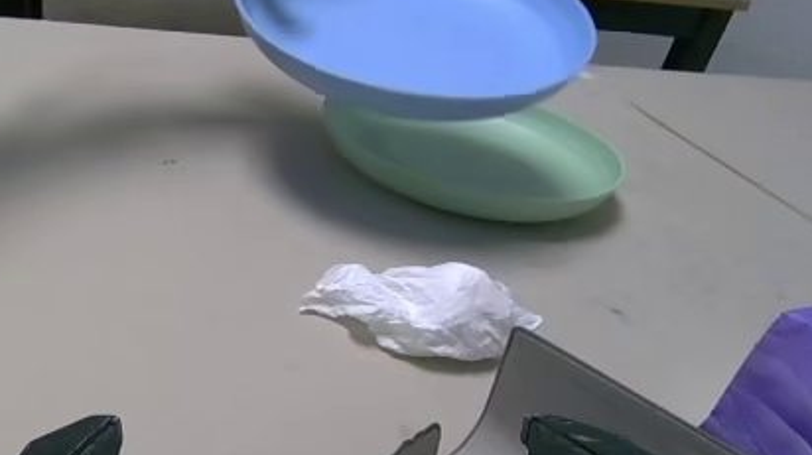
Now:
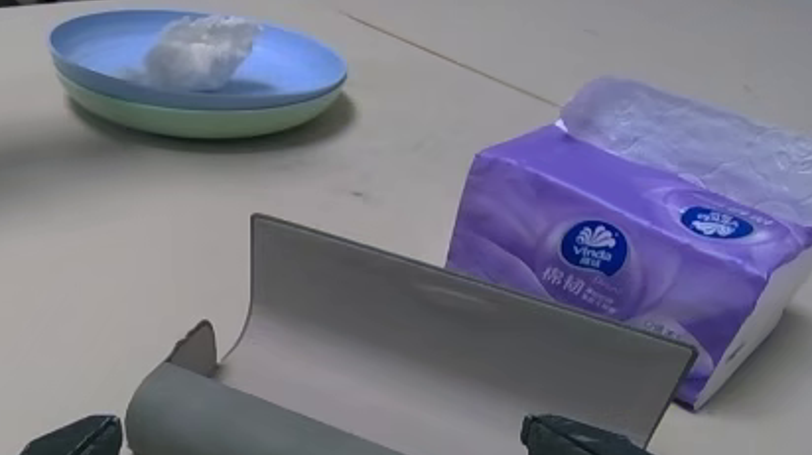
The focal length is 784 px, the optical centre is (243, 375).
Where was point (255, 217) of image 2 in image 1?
[516, 330]
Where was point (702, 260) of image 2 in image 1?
out of view
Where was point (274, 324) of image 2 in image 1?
[504, 440]
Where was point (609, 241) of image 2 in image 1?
out of view
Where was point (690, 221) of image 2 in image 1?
out of view
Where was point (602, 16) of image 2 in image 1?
out of view
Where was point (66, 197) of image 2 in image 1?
[310, 247]
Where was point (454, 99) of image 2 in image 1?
[743, 225]
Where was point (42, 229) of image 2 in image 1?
[282, 275]
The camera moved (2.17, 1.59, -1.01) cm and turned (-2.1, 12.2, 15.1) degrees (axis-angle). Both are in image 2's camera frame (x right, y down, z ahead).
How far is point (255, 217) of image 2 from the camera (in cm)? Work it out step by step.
Same point in image 1: (516, 330)
Lens distortion: small
With the camera's turn undone = (516, 330) rotated by (2.1, -12.2, -15.1) degrees = (318, 259)
Disparity in x = 318 − 255 = 63 px
Pixels from centre = 318 − 243 = 75 px
Depth = (focal length × move right − pixels from centre × move ahead) ÷ disparity = (784 × 2.17 − 75 × (-1.01)) ÷ 63 = (1701.28 − (-75.75)) ÷ 63 = 1777.03 ÷ 63 = 28.2 cm
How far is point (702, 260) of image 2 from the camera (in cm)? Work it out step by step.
Same point in image 1: out of view, so can't triangulate
Depth by eye ≈ 27.1 cm
